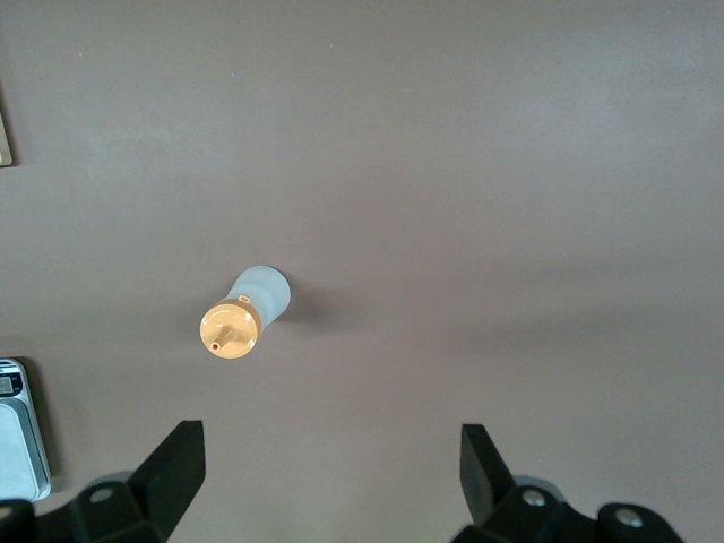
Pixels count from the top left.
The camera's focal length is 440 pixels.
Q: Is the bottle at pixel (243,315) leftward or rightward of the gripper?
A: left
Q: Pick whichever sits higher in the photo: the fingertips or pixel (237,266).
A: pixel (237,266)
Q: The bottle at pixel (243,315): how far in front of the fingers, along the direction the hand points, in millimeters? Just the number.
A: 236
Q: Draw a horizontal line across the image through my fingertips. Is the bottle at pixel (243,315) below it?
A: no
